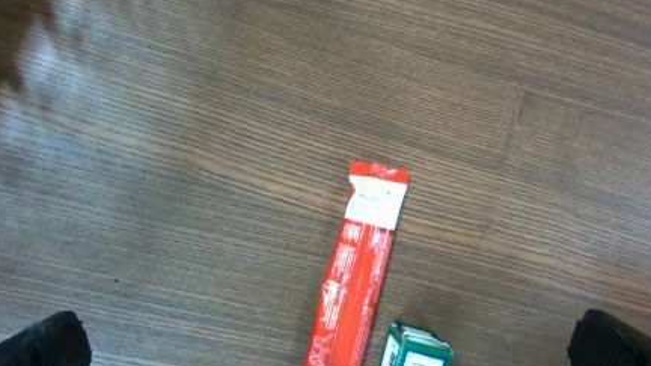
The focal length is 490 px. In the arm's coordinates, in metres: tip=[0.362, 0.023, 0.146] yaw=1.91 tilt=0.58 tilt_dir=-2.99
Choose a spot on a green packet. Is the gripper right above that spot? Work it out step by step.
Green packet: pixel (416, 357)
Spot straight below the gripper: (292, 263)
Error right in the picture ≈ 0.056 m
Error up in the picture ≈ -0.040 m
Picture right, in the arm's axes = (cos(yaw), sin(yaw)) = (cos(1.91), sin(1.91)) = (-0.333, 0.943)
Picture up, in the arm's axes = (-sin(yaw), cos(yaw)) = (-0.943, -0.333)
Move = error right * picture right + error up * picture up = 0.056 * (-0.333, 0.943) + (-0.040) * (-0.943, -0.333) = (0.019, 0.066) m
New position = tip + move = (0.362, 0.023) + (0.019, 0.066) = (0.381, 0.089) m
Distance to move = sqrt(0.019^2 + 0.066^2) = 0.069 m
Lined up (within 0.02 m)? 0.069 >= 0.02, so no
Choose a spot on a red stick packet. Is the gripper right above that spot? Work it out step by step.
Red stick packet: pixel (380, 181)
Spot straight below the gripper: (292, 263)
Error right in the picture ≈ 0.045 m
Error up in the picture ≈ 0.043 m
Picture right, in the arm's axes = (cos(yaw), sin(yaw)) = (cos(1.91), sin(1.91)) = (-0.333, 0.943)
Picture up, in the arm's axes = (-sin(yaw), cos(yaw)) = (-0.943, -0.333)
Move = error right * picture right + error up * picture up = 0.045 * (-0.333, 0.943) + 0.043 * (-0.943, -0.333) = (-0.056, 0.028) m
New position = tip + move = (0.362, 0.023) + (-0.056, 0.028) = (0.306, 0.051) m
Distance to move = sqrt((-0.056)^2 + 0.028^2) = 0.063 m
Lined up (within 0.02 m)? 0.063 >= 0.02, so no
